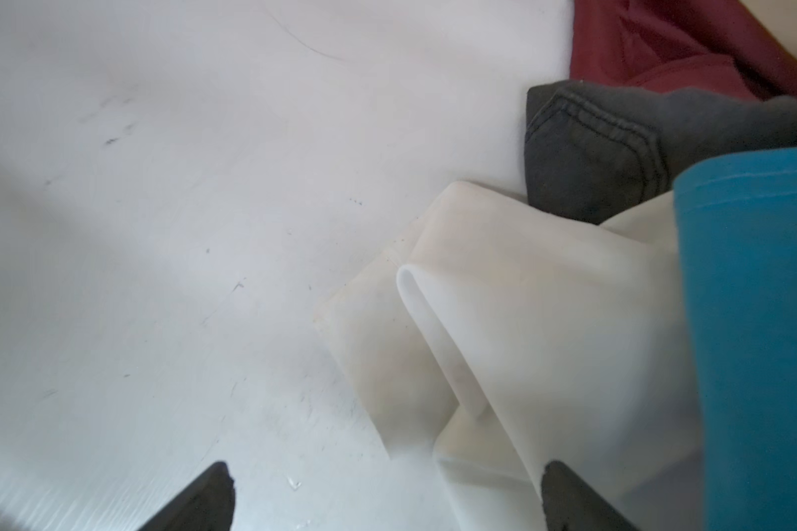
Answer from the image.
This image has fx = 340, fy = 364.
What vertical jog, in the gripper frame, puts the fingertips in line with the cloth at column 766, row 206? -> Up: 6.4 centimetres
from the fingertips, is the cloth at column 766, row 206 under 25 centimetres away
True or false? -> True
